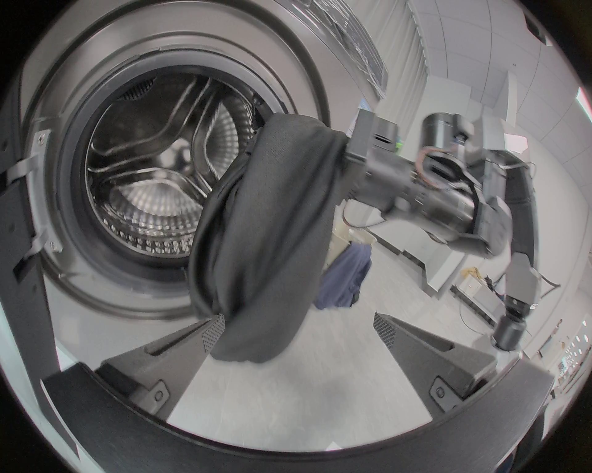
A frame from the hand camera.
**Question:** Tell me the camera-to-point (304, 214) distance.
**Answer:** I'd estimate 11.3 cm.

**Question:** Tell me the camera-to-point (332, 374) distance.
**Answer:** I'd estimate 44.2 cm.

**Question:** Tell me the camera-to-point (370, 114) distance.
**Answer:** I'd estimate 9.3 cm.

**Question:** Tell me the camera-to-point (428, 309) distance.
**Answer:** I'd estimate 109.5 cm.

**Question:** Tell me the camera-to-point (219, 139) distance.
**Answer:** I'd estimate 38.6 cm.

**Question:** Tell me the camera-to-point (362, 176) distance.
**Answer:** I'd estimate 11.8 cm.

